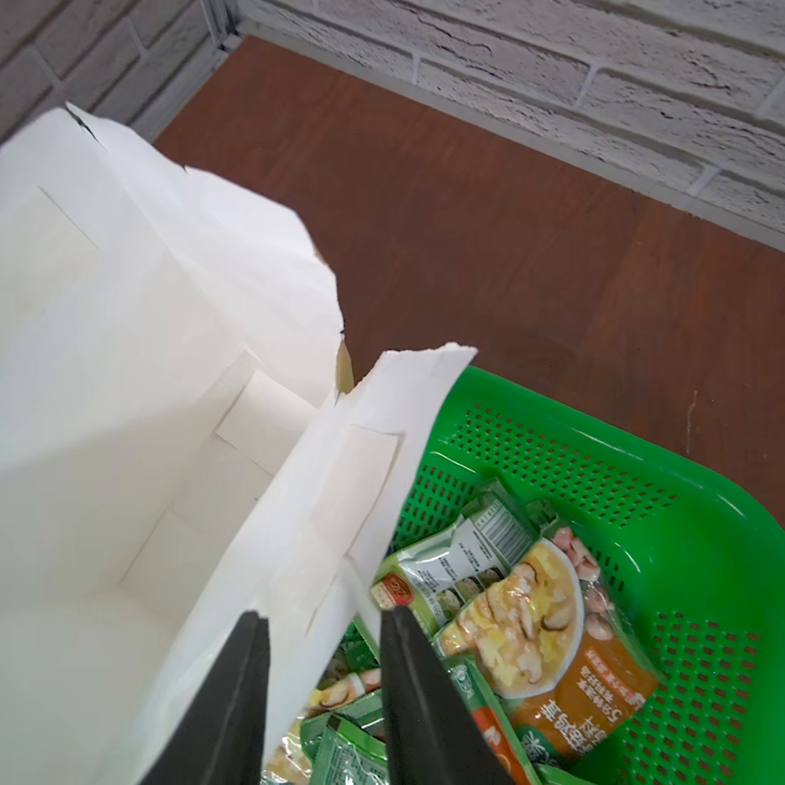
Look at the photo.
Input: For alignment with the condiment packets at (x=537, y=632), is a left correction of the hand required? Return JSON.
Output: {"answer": false}
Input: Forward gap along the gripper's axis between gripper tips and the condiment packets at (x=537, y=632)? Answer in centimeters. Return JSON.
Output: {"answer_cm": 13}
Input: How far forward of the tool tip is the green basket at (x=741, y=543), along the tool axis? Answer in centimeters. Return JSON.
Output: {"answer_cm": 13}
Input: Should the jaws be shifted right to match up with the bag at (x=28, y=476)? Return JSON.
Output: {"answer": false}
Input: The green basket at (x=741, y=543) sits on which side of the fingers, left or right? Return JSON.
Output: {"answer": "right"}
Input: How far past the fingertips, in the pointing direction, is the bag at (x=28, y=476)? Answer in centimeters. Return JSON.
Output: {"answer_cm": 13}
